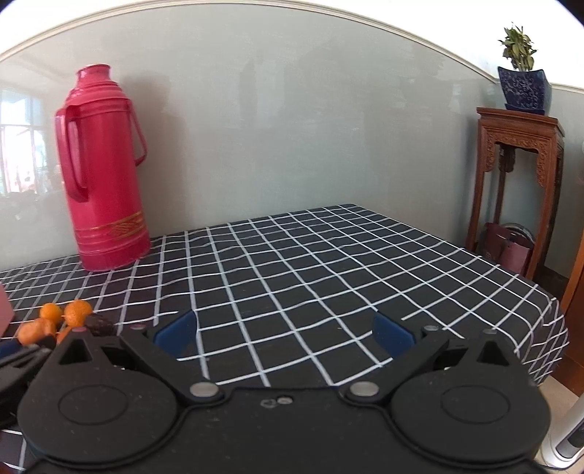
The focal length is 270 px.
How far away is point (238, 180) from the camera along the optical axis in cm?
57.2

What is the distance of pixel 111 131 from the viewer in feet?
1.09

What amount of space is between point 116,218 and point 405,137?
2.492 ft

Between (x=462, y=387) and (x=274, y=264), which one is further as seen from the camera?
(x=274, y=264)

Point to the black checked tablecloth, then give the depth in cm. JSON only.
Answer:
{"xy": [329, 277], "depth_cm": 34.5}

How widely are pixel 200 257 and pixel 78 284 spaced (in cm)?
21.5

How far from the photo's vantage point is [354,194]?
69.4 centimetres

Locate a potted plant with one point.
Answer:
[522, 80]

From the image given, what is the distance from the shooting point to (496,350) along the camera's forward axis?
0.06m

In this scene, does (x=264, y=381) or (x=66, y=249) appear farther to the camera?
(x=66, y=249)

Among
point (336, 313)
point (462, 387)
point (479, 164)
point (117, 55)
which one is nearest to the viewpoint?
point (462, 387)

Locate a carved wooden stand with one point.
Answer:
(549,176)

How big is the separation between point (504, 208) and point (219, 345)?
1.30 meters

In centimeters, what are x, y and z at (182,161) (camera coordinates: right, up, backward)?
(-21.2, 17.7, -51.3)

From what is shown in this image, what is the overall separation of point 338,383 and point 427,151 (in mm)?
810

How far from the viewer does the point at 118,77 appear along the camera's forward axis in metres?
0.40

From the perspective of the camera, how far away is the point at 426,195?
80.4 centimetres

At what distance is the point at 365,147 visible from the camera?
66.1cm

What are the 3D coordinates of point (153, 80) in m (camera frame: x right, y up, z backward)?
(-0.269, 0.340, -0.431)

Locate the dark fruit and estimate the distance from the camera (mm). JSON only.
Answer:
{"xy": [99, 325], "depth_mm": 219}

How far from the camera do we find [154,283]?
345 millimetres
